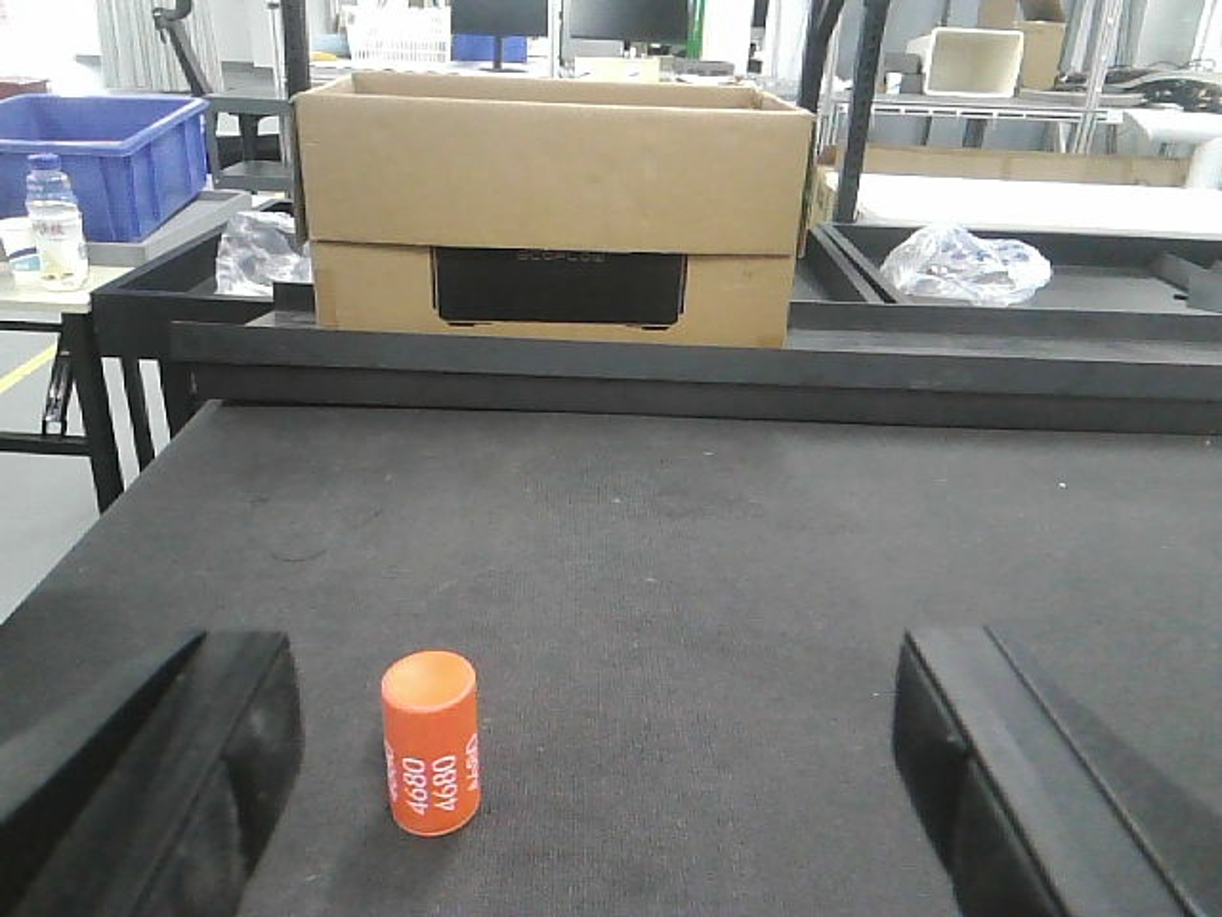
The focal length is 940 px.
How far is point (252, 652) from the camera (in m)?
0.10
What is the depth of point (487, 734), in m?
0.52
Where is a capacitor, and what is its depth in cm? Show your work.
Location: (430, 744)
Opposite edges: (426, 650), (438, 835)
Size in pixels = √((438 - 426)² + (835 - 650)²) = 185 px
Physical size ≈ 8.6 cm
Distance from the camera = focal length × physical size / size in pixels = 940 × 8.6 / 185 = 43.7 cm
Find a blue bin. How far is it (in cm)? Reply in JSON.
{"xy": [96, 165], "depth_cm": 134.0}
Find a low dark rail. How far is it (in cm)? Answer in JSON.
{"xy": [671, 373], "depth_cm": 89.2}
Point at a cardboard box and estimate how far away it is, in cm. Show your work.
Location: (550, 190)
Opposite edges: (303, 196), (805, 220)
Size in pixels = √((805 - 303)² + (220 - 196)²) = 503 px
Physical size ≈ 45.2 cm
Distance from the camera = focal length × physical size / size in pixels = 940 × 45.2 / 503 = 84.5 cm
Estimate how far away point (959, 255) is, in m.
1.57
